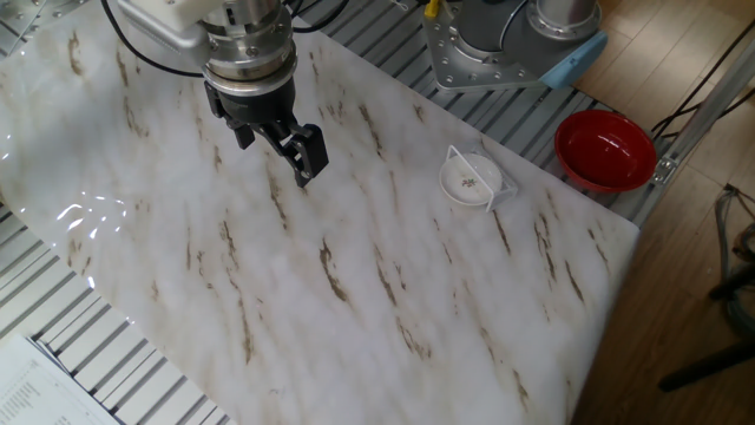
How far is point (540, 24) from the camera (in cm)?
83.7
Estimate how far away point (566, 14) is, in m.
0.797
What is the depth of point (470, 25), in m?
0.968
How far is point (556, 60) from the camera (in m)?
0.866
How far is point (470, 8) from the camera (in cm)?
94.4
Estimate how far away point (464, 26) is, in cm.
98.5
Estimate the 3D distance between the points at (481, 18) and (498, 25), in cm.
3.6
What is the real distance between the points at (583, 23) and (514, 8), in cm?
12.8
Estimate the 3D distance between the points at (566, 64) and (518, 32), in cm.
9.9
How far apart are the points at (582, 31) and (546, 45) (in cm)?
5.4
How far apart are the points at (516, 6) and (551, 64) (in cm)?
11.5
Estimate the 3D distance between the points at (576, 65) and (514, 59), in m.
0.112
